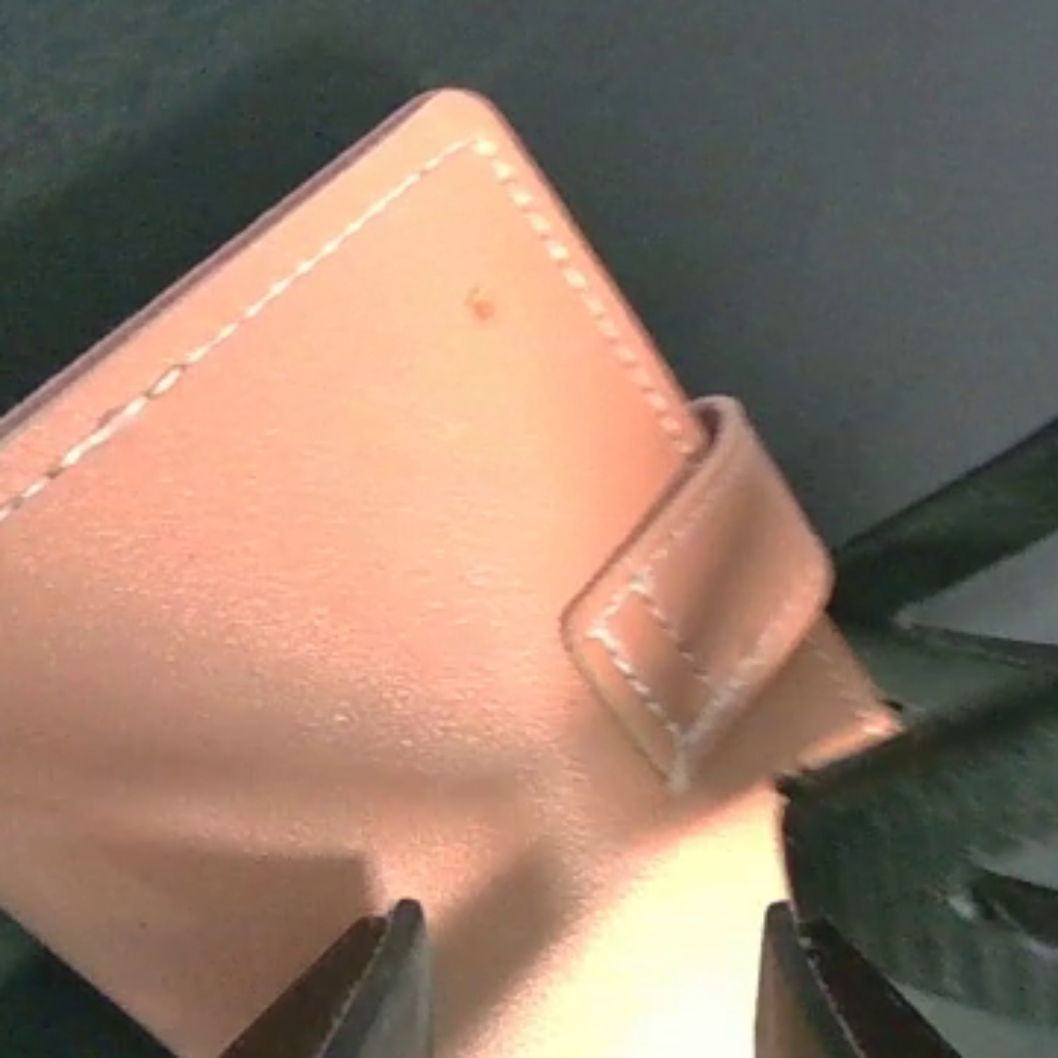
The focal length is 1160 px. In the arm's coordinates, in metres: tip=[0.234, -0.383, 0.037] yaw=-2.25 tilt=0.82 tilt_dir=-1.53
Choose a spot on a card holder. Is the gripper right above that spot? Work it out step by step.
Card holder: pixel (321, 747)
Where the gripper would land: (517, 948)
Error right in the image ≈ -0.019 m
Error up in the image ≈ 0.019 m
Image right, in the arm's axes = (cos(yaw), sin(yaw)) = (cos(-2.25), sin(-2.25)) = (-0.628, -0.778)
Image up, in the arm's axes = (-sin(yaw), cos(yaw)) = (0.778, -0.628)
Move = error right × image right + error up × image up = -0.019 × (-0.628, -0.778) + 0.019 × (0.778, -0.628) = (0.027, 0.003) m
Target = tip + move = (0.234, -0.383) + (0.027, 0.003) = (0.261, -0.380) m
Length of the move = √(0.027² + 0.003²) = 0.027 m
Lined up (within 0.02 m)? 0.027 ≥ 0.02, so no
